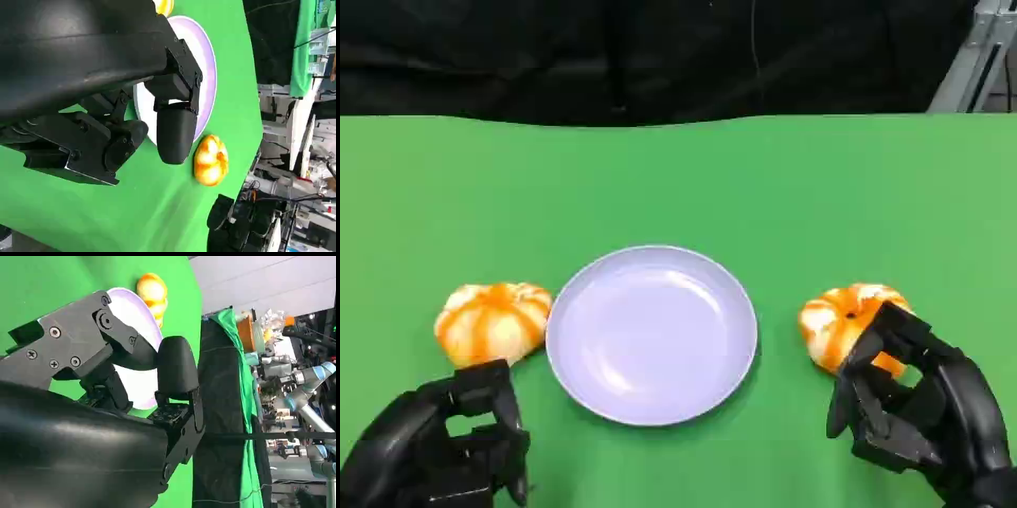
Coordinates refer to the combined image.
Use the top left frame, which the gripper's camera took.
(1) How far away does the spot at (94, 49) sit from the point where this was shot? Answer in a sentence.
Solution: The range from the camera to the spot at (94, 49) is 63 mm.
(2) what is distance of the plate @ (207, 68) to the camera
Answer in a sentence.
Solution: Relative to the camera, the plate @ (207, 68) sits at a depth of 375 mm.
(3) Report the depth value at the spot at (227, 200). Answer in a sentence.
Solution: The z-distance from the camera to the spot at (227, 200) is 335 mm.
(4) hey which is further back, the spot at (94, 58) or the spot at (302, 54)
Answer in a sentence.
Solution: From the camera's viewpoint, the farther of the spot at (94, 58) and the spot at (302, 54) is the spot at (302, 54).
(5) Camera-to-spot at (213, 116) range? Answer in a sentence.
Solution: Judging by eye, the spot at (213, 116) is 453 mm from the camera.
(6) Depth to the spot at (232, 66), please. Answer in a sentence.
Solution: The estimated depth of the spot at (232, 66) from the camera is 484 mm.
